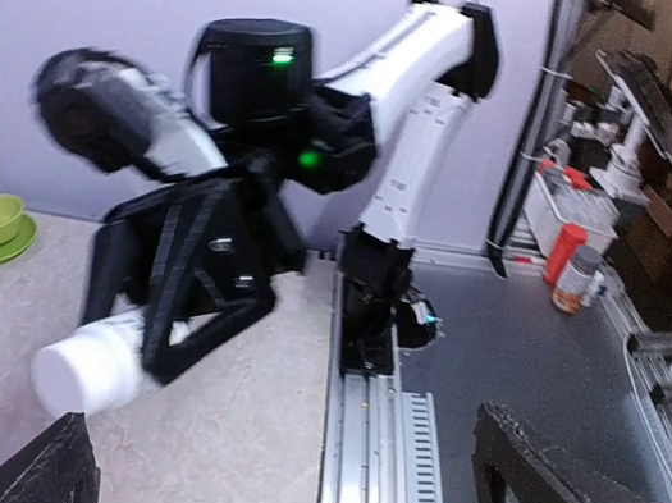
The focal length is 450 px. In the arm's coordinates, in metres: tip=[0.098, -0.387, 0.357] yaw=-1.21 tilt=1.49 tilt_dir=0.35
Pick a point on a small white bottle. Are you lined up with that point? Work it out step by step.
Small white bottle: at (87, 374)
Spot straight below the gripper: below the image
Offset right in the image ≈ -0.060 m
Offset up in the image ≈ 0.032 m
Image right, in the arm's axes = (cos(yaw), sin(yaw)) = (cos(-1.21), sin(-1.21)) = (0.353, -0.936)
Image up, in the arm's axes = (-sin(yaw), cos(yaw)) = (0.936, 0.353)
Move = offset right × image right + offset up × image up = -0.060 × (0.353, -0.936) + 0.032 × (0.936, 0.353) = (0.009, 0.067) m
Goal = tip + move = (0.098, -0.387) + (0.009, 0.067) = (0.107, -0.320) m
Distance to move = √(0.009² + 0.067²) = 0.068 m
Lined up (within 0.02 m)? 0.068 ≥ 0.02, so no
